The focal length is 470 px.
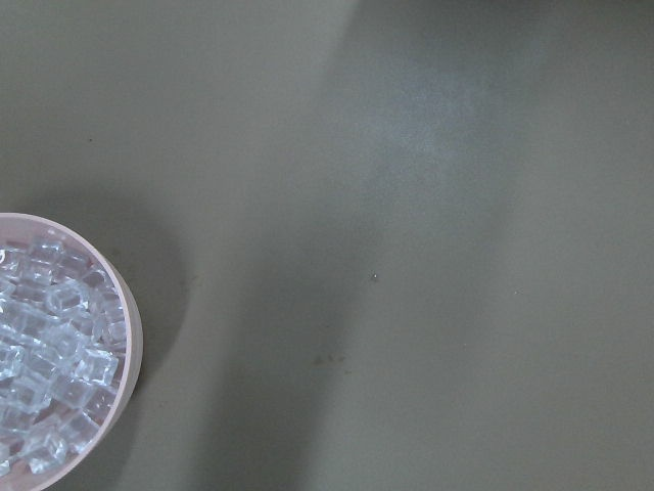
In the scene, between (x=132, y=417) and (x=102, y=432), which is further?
(x=132, y=417)

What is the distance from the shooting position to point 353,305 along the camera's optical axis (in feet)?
1.387

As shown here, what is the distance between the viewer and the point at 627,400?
1.322 feet

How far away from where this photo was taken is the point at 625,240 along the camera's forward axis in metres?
0.429

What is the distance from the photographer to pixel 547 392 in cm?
40.6

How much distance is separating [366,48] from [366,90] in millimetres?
45

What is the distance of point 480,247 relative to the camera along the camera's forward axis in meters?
0.430

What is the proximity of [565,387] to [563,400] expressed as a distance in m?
0.011

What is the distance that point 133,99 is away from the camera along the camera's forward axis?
465 millimetres

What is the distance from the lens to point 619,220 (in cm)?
43.2

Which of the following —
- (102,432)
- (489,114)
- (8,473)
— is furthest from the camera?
(489,114)

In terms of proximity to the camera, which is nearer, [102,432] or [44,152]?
[102,432]

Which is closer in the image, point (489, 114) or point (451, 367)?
point (451, 367)

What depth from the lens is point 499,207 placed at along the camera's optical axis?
43.7 centimetres

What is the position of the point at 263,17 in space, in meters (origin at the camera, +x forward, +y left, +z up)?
(0.479, 0.066, 0.229)

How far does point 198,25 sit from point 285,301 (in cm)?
29.4

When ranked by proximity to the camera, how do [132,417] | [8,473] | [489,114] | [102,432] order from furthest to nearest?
[489,114], [132,417], [8,473], [102,432]

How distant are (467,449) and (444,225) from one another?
0.637 feet

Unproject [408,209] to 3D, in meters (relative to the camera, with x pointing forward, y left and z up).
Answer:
(0.438, -0.074, 0.032)

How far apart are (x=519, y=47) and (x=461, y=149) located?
124mm

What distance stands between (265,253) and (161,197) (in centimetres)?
11.2

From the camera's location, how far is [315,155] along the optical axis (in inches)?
17.71

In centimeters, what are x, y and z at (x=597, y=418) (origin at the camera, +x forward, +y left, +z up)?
(40.1, -22.9, -14.9)
